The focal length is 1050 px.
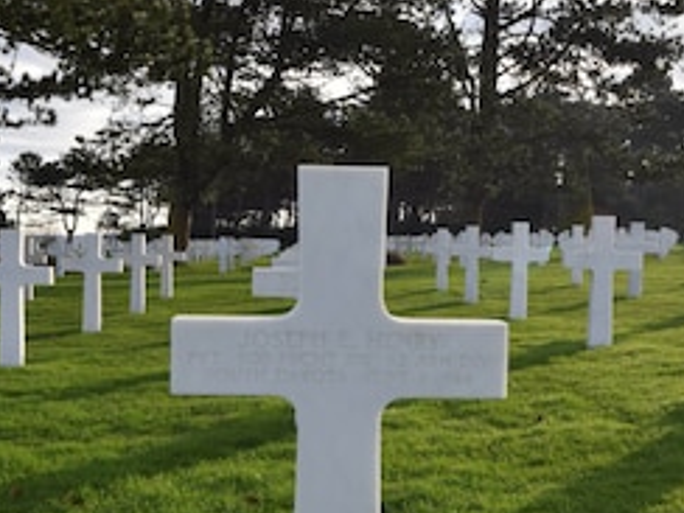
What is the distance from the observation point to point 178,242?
86.0 ft

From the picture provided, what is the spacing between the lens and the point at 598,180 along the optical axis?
37.7 metres

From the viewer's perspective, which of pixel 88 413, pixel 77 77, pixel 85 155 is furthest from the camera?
pixel 85 155

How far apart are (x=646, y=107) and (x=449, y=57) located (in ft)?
24.7

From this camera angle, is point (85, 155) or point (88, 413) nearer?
point (88, 413)

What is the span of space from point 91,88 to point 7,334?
5.74 m

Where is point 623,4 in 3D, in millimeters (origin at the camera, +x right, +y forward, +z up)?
(7969, 30009, 7093)

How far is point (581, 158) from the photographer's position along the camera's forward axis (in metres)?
30.5

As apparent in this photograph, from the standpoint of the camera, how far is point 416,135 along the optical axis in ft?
82.1

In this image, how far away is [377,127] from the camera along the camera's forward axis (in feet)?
79.8

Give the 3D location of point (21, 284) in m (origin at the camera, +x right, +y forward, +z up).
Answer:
(-3.12, 10.19, -0.28)

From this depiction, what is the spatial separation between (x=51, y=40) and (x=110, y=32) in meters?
0.68

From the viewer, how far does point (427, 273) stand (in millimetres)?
22696

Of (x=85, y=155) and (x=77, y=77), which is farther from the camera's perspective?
(x=85, y=155)

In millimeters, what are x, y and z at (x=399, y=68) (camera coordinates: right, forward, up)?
(1416, 26047, 4586)

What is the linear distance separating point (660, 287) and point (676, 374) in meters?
9.66

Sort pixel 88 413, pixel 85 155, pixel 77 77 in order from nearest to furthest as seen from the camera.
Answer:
pixel 88 413, pixel 77 77, pixel 85 155

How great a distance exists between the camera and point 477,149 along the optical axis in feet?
94.8

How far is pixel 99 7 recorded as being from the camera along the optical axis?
37.6ft

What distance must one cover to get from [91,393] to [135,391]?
1.13 feet

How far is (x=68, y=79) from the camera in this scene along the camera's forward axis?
602 inches

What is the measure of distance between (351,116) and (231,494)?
20.0 m
